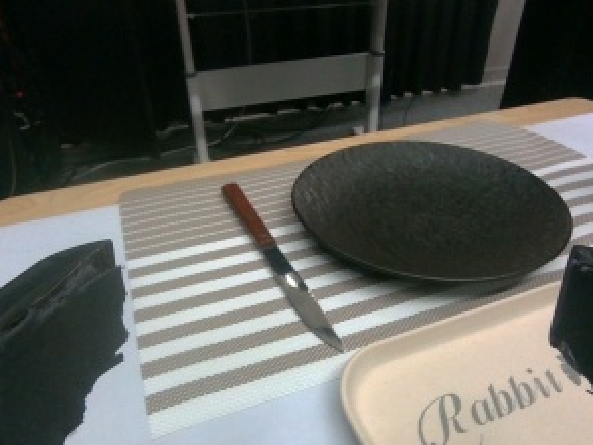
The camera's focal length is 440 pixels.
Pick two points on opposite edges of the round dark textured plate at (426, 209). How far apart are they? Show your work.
Real span ≈ 20.3 cm
Edge pixels: (292, 195), (571, 226)
Span in pixels = sqrt((571 - 292)^2 + (226 - 195)^2) = 281 px
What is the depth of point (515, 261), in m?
0.288
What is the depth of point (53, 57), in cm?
160.9
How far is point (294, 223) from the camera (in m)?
0.359
